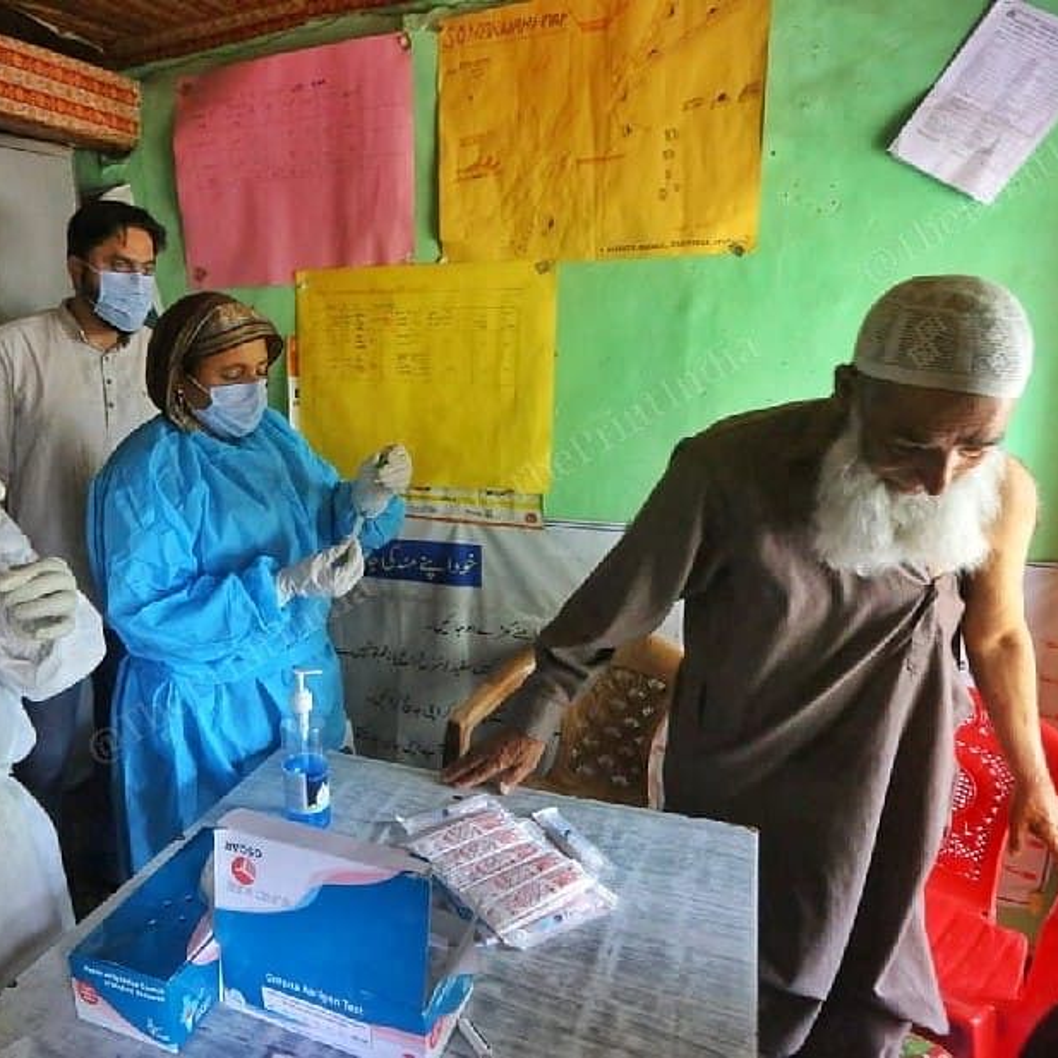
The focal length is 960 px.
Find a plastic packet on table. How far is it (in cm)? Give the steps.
Pixel: (563, 918)
Endpoints: (504, 943), (616, 894)
Apparent size = √((616 − 504)² + (943 − 894)²) = 122 px
Physical size ≈ 11.8 cm
Depth = focal length × physical size / apparent size = 960 × 11.8 / 122 = 92.9 cm
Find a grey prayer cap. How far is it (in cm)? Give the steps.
Pixel: (947, 336)
Endpoints: (859, 330), (1034, 343)
Apparent size = √((1034 − 859)² + (343 − 330)²) = 175 px
Physical size ≈ 16.5 cm
Depth = focal length × physical size / apparent size = 960 × 16.5 / 175 = 90.5 cm
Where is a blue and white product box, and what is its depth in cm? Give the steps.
Pixel: (153, 955)
Endpoints: (122, 1034), (203, 830)
Apparent size = √((203 − 122)² + (1034 − 830)²) = 219 px
Physical size ≈ 18.8 cm
Depth = focal length × physical size / apparent size = 960 × 18.8 / 219 = 82.4 cm
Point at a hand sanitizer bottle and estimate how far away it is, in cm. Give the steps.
Pixel: (304, 760)
Endpoints: (299, 669), (309, 825)
Apparent size = √((309 − 299)² + (825 − 669)²) = 156 px
Physical size ≈ 17.6 cm
Depth = focal length × physical size / apparent size = 960 × 17.6 / 156 = 108.3 cm
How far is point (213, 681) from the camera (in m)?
1.351
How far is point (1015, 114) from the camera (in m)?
1.375
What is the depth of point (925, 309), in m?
0.921
